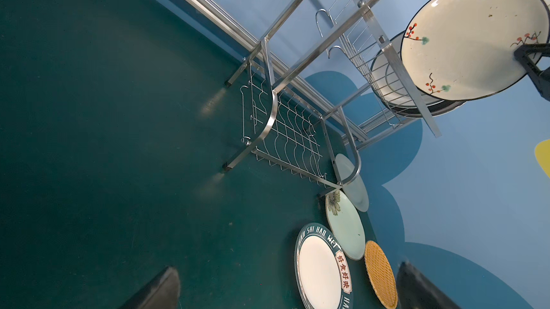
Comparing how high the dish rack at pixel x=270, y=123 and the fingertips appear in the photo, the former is higher.
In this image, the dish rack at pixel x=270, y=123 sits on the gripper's left.
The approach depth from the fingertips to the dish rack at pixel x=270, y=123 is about 10.4in.
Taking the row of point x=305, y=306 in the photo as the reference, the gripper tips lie above it.
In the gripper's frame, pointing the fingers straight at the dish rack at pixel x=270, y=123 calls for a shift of 1.2in left and 1.5in down.
